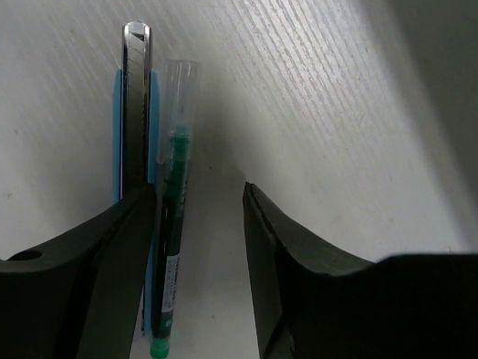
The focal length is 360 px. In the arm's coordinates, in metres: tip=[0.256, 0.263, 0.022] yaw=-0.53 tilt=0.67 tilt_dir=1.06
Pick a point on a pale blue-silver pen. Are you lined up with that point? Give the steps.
Pale blue-silver pen: pixel (133, 110)
Going straight down, the gripper lands at: (199, 187)
Error right in the image ~ -0.026 m
Error up in the image ~ 0.033 m
Image right, in the arm's axes = (cos(yaw), sin(yaw)) = (cos(-0.53), sin(-0.53)) = (0.863, -0.506)
Image up, in the arm's axes = (-sin(yaw), cos(yaw)) = (0.506, 0.863)
Move = error right * image right + error up * image up = -0.026 * (0.863, -0.506) + 0.033 * (0.506, 0.863) = (-0.006, 0.042) m
New position = tip + move = (0.256, 0.263) + (-0.006, 0.042) = (0.250, 0.305) m
Distance to move = sqrt((-0.006)**2 + 0.042**2) = 0.042 m
Lined up (within 0.02 m)? 0.042 >= 0.02, so no
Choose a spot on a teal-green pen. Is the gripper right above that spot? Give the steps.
Teal-green pen: pixel (167, 238)
Going straight down, the gripper lands at: (199, 187)
Error right in the image ~ -0.013 m
Error up in the image ~ -0.023 m
Image right, in the arm's axes = (cos(yaw), sin(yaw)) = (cos(-0.53), sin(-0.53)) = (0.863, -0.506)
Image up, in the arm's axes = (-sin(yaw), cos(yaw)) = (0.506, 0.863)
Move = error right * image right + error up * image up = -0.013 * (0.863, -0.506) + (-0.023) * (0.506, 0.863) = (-0.023, -0.013) m
New position = tip + move = (0.256, 0.263) + (-0.023, -0.013) = (0.233, 0.250) m
Distance to move = sqrt((-0.023)**2 + (-0.013)**2) = 0.026 m
Lined up (within 0.02 m)? 0.026 >= 0.02, so no
